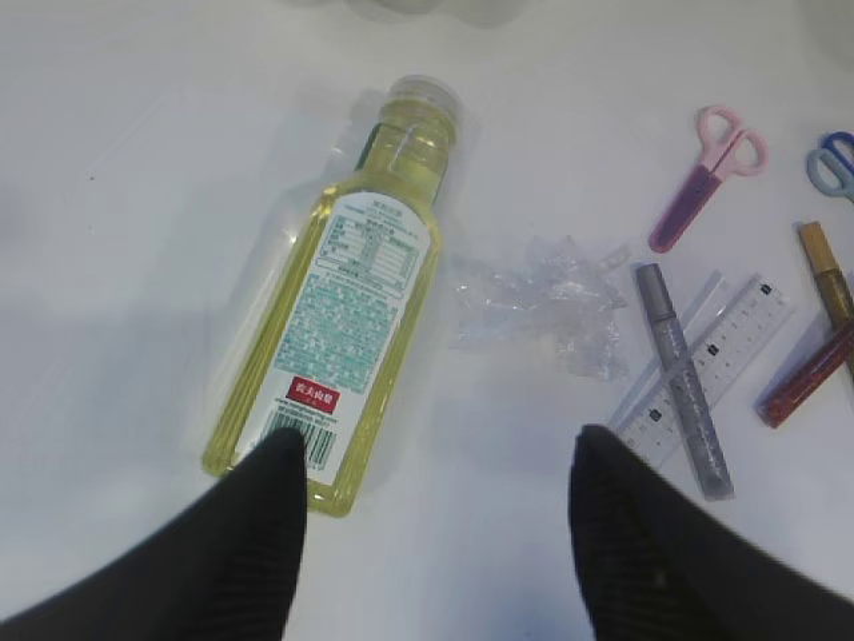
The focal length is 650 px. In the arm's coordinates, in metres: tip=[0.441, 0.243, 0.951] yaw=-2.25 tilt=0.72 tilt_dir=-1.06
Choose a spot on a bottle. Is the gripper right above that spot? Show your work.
Bottle: pixel (348, 314)
Where the gripper would land: (326, 492)
Error right in the picture ≈ 0.005 m
Error up in the picture ≈ 0.067 m
Picture right, in the arm's axes = (cos(yaw), sin(yaw)) = (cos(-2.25), sin(-2.25)) = (-0.628, -0.778)
Picture up, in the arm's axes = (-sin(yaw), cos(yaw)) = (0.778, -0.628)
Move = error right × picture right + error up × picture up = 0.005 × (-0.628, -0.778) + 0.067 × (0.778, -0.628) = (0.049, -0.046) m
Target = tip + move = (0.441, 0.243) + (0.049, -0.046) = (0.490, 0.197) m
Length of the move = √(0.049² + (-0.046)²) = 0.067 m
Lined up (within 0.02 m)? 0.067 ≥ 0.02, so no
